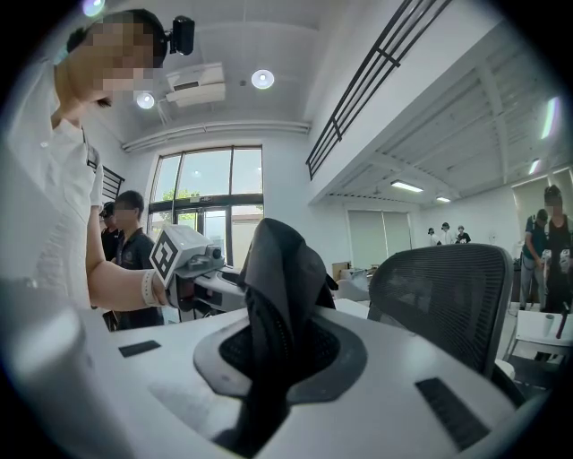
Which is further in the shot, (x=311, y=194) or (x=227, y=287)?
(x=311, y=194)

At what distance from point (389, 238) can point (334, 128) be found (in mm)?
3834

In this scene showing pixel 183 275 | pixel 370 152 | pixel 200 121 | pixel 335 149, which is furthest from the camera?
pixel 200 121

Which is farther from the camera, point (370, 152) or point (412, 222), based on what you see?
point (412, 222)

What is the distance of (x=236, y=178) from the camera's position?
3.535 meters

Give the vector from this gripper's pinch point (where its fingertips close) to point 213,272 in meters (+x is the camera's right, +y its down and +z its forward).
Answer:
(-0.104, 0.003, 0.081)

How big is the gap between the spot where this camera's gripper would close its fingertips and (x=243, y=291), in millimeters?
74

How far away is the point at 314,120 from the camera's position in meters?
3.058

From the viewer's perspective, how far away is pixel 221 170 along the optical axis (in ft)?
11.452

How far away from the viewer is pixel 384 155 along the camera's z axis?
175.4cm

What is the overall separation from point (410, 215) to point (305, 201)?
172.98 inches

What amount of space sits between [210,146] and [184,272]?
4.850m

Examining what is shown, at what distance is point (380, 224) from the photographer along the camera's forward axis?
154.67 inches

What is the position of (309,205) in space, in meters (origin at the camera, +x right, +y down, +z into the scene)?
(0.608, -0.782, 3.546)

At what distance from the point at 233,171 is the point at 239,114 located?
179.1 cm

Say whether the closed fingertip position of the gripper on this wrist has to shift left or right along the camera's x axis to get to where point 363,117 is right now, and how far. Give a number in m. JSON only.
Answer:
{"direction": "right", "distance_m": 0.948}

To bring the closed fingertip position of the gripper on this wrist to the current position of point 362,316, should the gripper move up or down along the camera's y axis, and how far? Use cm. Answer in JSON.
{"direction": "down", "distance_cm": 43.3}

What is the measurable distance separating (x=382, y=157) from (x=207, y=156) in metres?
4.513

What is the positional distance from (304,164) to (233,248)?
3.091m

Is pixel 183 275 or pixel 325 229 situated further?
pixel 325 229

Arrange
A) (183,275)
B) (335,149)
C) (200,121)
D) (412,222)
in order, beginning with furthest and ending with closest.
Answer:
1. (412,222)
2. (200,121)
3. (335,149)
4. (183,275)

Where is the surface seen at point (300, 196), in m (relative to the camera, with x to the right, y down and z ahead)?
(0.368, -1.023, 3.537)

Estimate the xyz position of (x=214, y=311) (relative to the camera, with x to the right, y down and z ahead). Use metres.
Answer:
(-0.106, 0.112, 0.170)

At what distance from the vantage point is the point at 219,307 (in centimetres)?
15.2

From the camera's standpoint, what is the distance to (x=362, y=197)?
386.2cm

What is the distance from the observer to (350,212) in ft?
12.383

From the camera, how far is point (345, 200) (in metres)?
3.754
